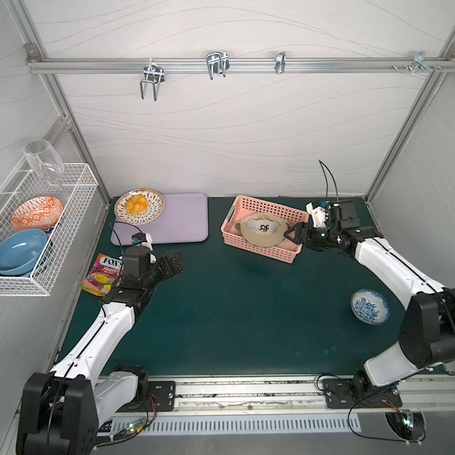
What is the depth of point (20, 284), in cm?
56.2
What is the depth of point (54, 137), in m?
0.86
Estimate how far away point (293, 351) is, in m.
0.83
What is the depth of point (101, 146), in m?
1.05
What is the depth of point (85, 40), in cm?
79.6
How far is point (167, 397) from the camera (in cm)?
74.4
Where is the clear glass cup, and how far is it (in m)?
(48, 165), 0.701 m
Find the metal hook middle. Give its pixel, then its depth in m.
(221, 61), 0.768 m
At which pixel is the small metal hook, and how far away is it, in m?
(279, 66), 0.794 m
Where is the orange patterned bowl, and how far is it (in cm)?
(43, 212), 72.7 cm
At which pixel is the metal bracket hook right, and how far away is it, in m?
(418, 60), 0.779 m
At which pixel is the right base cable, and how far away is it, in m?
(324, 373), 0.778 m
